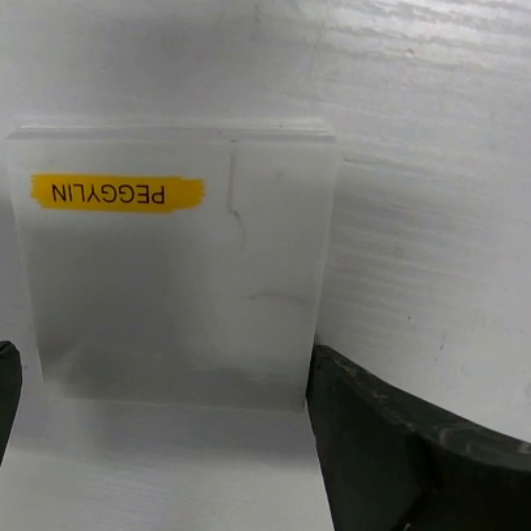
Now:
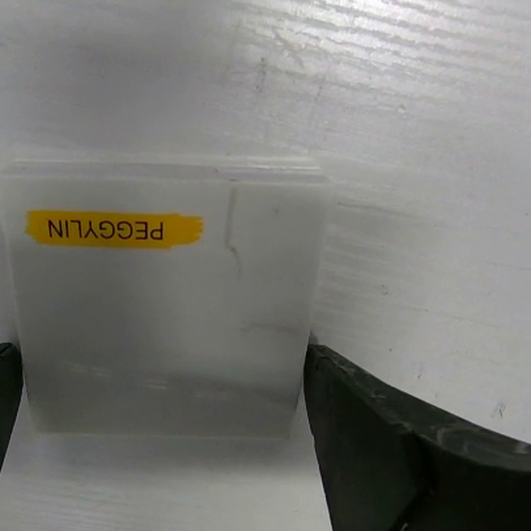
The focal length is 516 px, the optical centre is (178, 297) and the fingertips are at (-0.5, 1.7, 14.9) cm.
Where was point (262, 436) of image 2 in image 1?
[272, 404]
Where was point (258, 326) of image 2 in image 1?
[264, 294]
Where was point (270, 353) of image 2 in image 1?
[277, 323]
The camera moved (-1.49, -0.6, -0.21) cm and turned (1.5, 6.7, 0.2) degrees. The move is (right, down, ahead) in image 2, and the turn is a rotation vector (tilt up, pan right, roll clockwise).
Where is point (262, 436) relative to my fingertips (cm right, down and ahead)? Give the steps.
Same point in image 1: (272, 404)
Lens distortion: small
Corrected for the turn = (272, 404) rotated by (-1.5, -6.7, -0.2) degrees = (211, 416)
Disparity in x = 211 - 262 = -51 px
Pixels from centre = 211 - 178 = 33 px
Depth = (focal length * move right - pixels from centre * move ahead) / disparity = (516 * (-1.49) - 33 * (-0.21)) / (-51) = (-768.84 - (-6.93)) / (-51) = -761.91 / (-51) = 14.9 cm
Right of the camera = (x - centre x) * depth / focal length = (262 - 178) * 14.9 / 516 = 2.4 cm
Down from the camera = (y - centre y) * depth / focal length = (436 - 297) * 14.9 / 516 = 4.0 cm
Offset = (right, down, depth) - fingertips = (2.4, 4.0, 14.9) - (-0.5, 1.7, 14.9) = (2.9, 2.3, 0.0) cm
Between the fingers? maybe
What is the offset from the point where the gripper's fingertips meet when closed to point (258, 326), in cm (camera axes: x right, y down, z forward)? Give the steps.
Same point in image 1: (264, 294)
Lens distortion: small
Corrected for the turn = (264, 294) rotated by (-1.5, -6.7, -0.2) degrees = (203, 307)
Disparity in x = 203 - 258 = -55 px
Pixels from centre = 203 - 178 = 25 px
Depth = (focal length * move right - pixels from centre * move ahead) / disparity = (516 * (-1.49) - 25 * (-0.21)) / (-55) = (-768.84 - (-5.25)) / (-55) = -763.59 / (-55) = 13.9 cm
Right of the camera = (x - centre x) * depth / focal length = (258 - 178) * 13.9 / 516 = 2.2 cm
Down from the camera = (y - centre y) * depth / focal length = (326 - 297) * 13.9 / 516 = 0.8 cm
Offset = (right, down, depth) - fingertips = (2.2, 0.8, 13.9) - (-0.5, 1.7, 14.9) = (2.7, -0.9, -1.0) cm
Between the fingers? maybe
